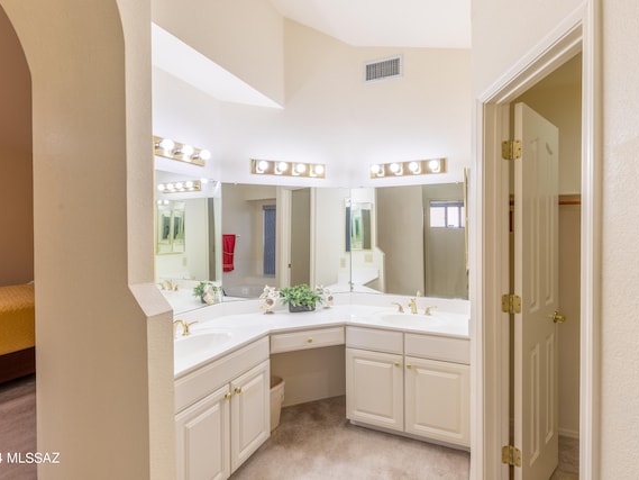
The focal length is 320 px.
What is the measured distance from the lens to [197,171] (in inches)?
91.9

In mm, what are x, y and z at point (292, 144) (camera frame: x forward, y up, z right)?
(2773, 821, -232)

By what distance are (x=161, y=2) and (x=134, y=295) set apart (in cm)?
144

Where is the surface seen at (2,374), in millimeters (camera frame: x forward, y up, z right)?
(2271, -947, -2223)

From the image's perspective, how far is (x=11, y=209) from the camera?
3.33 m

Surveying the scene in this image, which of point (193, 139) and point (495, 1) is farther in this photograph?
point (193, 139)

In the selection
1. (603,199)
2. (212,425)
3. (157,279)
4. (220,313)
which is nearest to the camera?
(603,199)

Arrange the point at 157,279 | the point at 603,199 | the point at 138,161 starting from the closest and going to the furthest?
the point at 603,199 → the point at 138,161 → the point at 157,279

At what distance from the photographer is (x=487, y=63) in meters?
1.46

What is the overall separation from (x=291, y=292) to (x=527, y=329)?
5.49ft

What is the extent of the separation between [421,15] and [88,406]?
111 inches

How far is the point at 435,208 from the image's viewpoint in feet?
8.69

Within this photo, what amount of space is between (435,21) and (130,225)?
2389 millimetres

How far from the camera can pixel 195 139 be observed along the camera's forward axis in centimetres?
229

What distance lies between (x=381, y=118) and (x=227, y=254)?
1708 millimetres

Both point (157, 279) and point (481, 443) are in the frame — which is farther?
point (157, 279)

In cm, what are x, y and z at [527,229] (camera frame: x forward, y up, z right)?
(160, 5, 104)

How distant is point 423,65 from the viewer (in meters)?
2.57

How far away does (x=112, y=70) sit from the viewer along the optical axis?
39.6 inches

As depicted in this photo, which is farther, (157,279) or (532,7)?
(157,279)

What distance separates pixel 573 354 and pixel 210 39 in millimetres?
3183

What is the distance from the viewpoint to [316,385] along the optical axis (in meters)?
2.83

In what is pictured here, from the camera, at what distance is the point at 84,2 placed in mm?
1048
